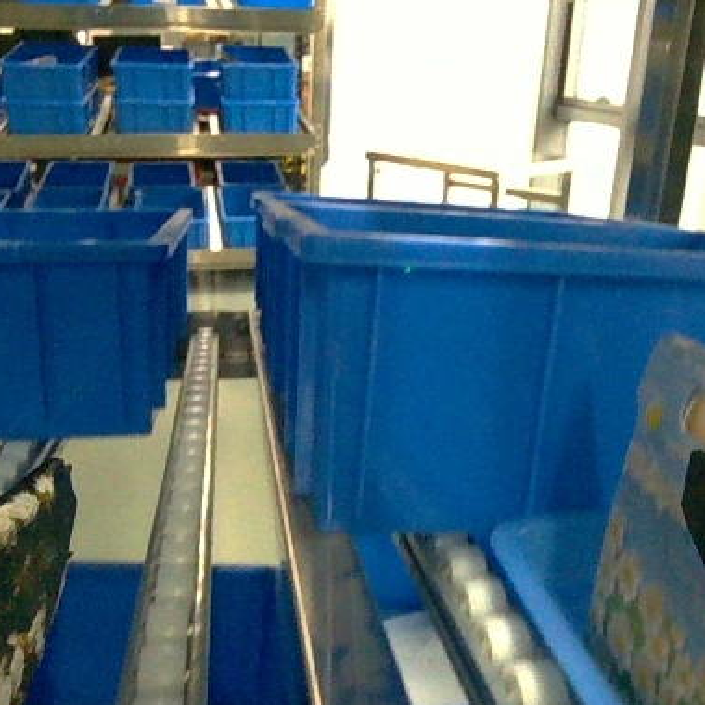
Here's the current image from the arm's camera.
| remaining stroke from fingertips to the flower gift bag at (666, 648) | 4.3 in |
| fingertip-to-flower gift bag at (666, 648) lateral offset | right 4.9 in |
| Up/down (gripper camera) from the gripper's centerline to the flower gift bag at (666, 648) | down |
